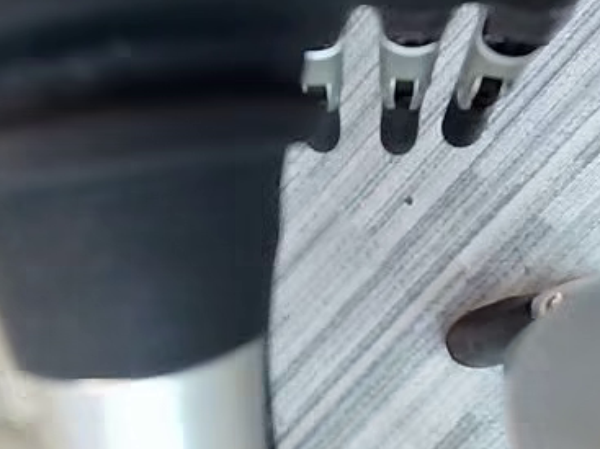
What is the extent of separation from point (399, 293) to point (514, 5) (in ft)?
1.761

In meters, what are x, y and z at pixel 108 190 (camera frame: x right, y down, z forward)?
(-0.024, -0.004, 0.065)

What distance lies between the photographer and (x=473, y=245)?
1.867ft

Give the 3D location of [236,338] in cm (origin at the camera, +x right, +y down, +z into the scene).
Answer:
(-1.1, 2.0, 8.3)

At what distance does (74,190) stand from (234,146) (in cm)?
2.1

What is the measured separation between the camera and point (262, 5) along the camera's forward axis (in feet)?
0.193

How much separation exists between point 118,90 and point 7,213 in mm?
22

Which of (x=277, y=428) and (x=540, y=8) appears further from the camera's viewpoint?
(x=277, y=428)

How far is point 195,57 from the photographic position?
6.3 centimetres

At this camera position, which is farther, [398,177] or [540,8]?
[398,177]

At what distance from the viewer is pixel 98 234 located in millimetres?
68

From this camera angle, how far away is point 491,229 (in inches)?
22.29

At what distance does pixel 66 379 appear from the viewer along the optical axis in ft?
0.263

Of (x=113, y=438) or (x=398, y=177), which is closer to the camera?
(x=113, y=438)

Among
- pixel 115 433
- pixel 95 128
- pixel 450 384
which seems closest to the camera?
pixel 95 128

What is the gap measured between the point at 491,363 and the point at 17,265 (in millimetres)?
509

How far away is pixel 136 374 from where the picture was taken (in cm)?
7.8

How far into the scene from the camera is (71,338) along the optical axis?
0.076 meters

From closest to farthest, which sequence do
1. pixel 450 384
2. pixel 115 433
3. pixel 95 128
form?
pixel 95 128
pixel 115 433
pixel 450 384

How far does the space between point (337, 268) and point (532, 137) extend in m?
0.280

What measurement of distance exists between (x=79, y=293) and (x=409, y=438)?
1.817 ft

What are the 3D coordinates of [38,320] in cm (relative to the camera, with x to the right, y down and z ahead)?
(-3.9, 1.5, 7.5)

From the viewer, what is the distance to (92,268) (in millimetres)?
71
